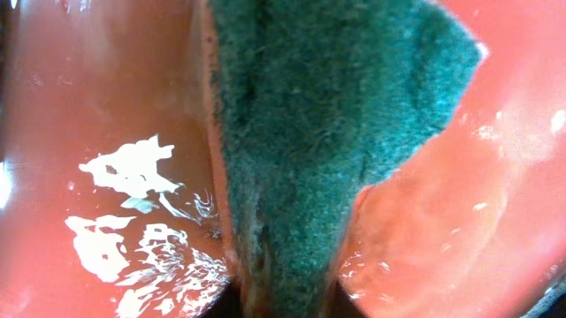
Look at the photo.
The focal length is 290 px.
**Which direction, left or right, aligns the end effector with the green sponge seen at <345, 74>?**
Right.

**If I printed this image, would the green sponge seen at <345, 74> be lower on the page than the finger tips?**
No.

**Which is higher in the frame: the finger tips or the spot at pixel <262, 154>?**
The spot at pixel <262, 154>.

